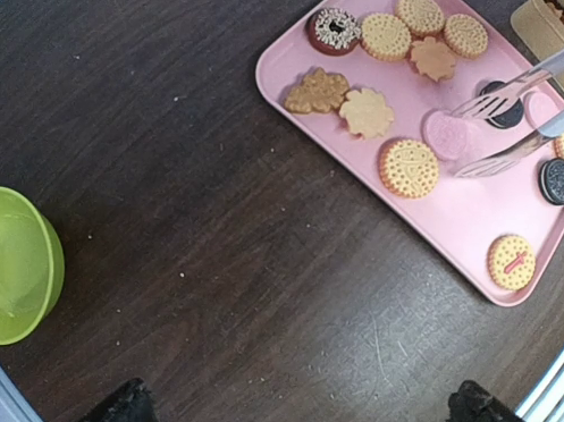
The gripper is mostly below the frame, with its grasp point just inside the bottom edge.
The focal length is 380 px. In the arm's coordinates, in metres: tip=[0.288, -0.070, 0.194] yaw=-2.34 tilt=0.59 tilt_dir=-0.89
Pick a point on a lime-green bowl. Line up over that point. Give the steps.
Lime-green bowl: at (1, 256)
Where the gripper would land: (281, 319)
Offset right in the picture: about -0.231 m
Offset up in the picture: about 0.037 m
Picture right, in the arm's axes = (cos(yaw), sin(yaw)) = (cos(-2.34), sin(-2.34)) = (-0.696, -0.718)
Picture up, in the arm's axes = (-sin(yaw), cos(yaw)) = (0.718, -0.696)
Move = offset right * picture right + offset up * picture up = -0.231 * (-0.696, -0.718) + 0.037 * (0.718, -0.696) = (0.187, 0.140) m
Goal = tip + move = (0.288, -0.070) + (0.187, 0.140) = (0.475, 0.070) m
Distance to move = sqrt(0.187^2 + 0.140^2) = 0.234 m
Already lined up (within 0.02 m)? 0.234 >= 0.02, so no
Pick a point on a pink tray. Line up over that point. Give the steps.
Pink tray: at (465, 213)
Where the gripper would land: (281, 319)
Offset right in the picture: about 0.154 m
Offset up in the picture: about 0.082 m
Picture right, in the arm's axes = (cos(yaw), sin(yaw)) = (cos(-2.34), sin(-2.34)) = (-0.696, -0.718)
Picture up, in the arm's axes = (-sin(yaw), cos(yaw)) = (0.718, -0.696)
Move = offset right * picture right + offset up * picture up = 0.154 * (-0.696, -0.718) + 0.082 * (0.718, -0.696) = (-0.048, -0.168) m
Goal = tip + move = (0.288, -0.070) + (-0.048, -0.168) = (0.240, -0.238) m
Distance to move = sqrt((-0.048)^2 + (-0.168)^2) = 0.175 m
Already lined up (within 0.02 m)? 0.175 >= 0.02, so no
